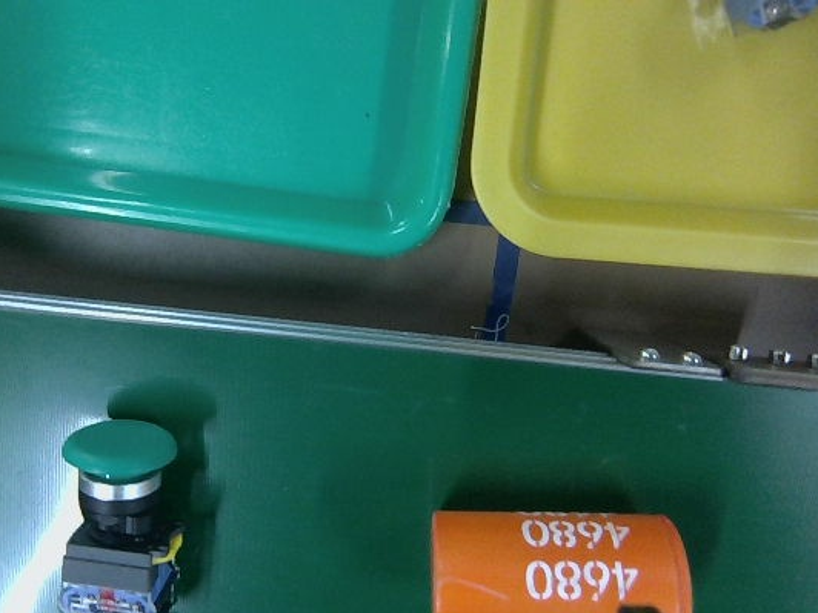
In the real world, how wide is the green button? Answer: around 38 millimetres
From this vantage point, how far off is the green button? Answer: around 243 millimetres
